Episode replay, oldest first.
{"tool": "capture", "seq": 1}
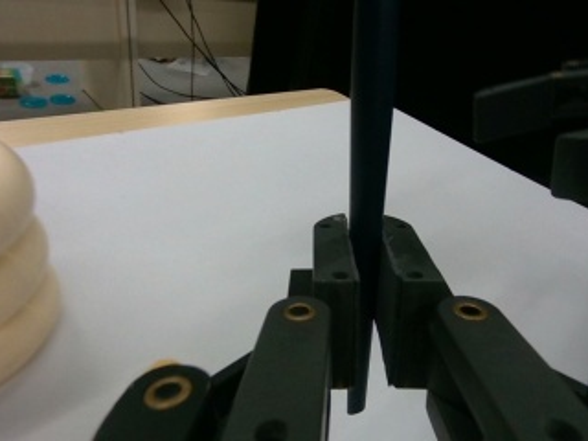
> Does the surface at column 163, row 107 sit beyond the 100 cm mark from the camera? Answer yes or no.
No.
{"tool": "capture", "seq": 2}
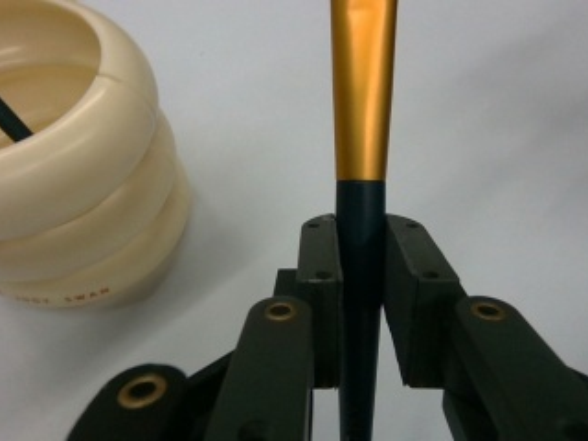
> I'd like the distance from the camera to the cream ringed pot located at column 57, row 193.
Roughly 12.8 cm.
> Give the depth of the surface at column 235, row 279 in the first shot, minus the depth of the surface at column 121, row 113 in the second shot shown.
14.0 cm.
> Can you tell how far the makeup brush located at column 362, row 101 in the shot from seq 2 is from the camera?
Roughly 8.3 cm.
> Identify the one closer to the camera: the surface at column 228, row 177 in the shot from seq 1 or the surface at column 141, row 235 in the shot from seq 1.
The surface at column 141, row 235 in the shot from seq 1.
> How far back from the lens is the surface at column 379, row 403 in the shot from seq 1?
Roughly 21.9 cm.
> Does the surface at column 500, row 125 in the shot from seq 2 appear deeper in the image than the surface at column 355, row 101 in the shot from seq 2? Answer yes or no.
Yes.
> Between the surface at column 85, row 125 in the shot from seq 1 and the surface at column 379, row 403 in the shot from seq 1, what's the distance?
Roughly 41.4 cm.
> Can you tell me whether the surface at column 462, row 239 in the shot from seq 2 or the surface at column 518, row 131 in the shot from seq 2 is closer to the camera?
The surface at column 462, row 239 in the shot from seq 2.
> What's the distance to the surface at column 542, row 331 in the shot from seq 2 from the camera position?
Roughly 19.6 cm.
